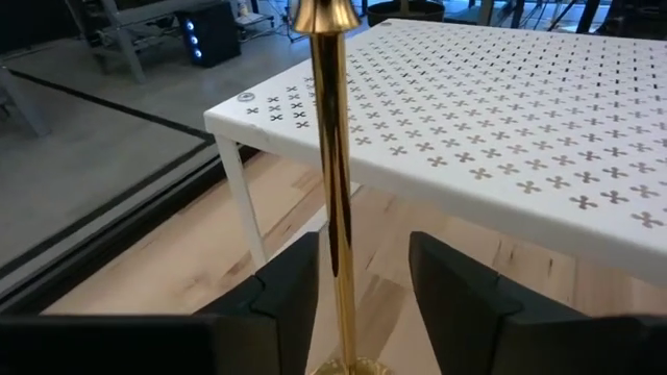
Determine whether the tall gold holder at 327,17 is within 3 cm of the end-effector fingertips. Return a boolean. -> false
